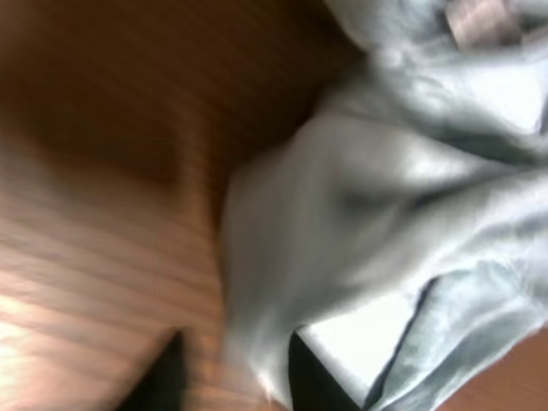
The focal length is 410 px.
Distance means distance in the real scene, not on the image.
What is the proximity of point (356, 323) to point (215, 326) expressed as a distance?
60mm

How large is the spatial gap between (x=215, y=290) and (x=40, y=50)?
9.2cm

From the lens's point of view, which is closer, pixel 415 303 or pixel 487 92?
pixel 487 92

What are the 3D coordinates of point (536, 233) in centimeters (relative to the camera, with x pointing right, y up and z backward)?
(12.1, -1.3, -20.0)

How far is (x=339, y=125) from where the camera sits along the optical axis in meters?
0.130

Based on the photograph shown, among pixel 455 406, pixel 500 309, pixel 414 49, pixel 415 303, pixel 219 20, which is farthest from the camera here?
pixel 455 406

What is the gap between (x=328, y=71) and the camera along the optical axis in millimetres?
134

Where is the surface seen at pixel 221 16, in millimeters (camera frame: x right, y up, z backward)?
(-15, 52, -111)

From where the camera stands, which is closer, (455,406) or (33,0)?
(33,0)

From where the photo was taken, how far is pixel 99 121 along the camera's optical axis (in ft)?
0.345

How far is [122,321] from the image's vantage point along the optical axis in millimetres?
130

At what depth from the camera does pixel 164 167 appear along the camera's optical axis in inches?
4.67

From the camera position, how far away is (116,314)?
0.420ft

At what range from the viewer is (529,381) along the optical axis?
303mm

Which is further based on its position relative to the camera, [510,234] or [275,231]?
[510,234]

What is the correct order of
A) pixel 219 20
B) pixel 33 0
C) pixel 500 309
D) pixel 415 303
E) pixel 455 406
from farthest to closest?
1. pixel 455 406
2. pixel 500 309
3. pixel 415 303
4. pixel 219 20
5. pixel 33 0

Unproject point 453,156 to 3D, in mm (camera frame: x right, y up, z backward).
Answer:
(65, 18, -154)

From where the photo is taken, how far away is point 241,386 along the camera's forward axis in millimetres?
168

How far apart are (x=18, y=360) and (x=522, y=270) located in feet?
0.720

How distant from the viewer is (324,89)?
0.438ft

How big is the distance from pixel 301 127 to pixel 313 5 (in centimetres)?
3.6

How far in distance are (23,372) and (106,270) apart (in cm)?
4.1
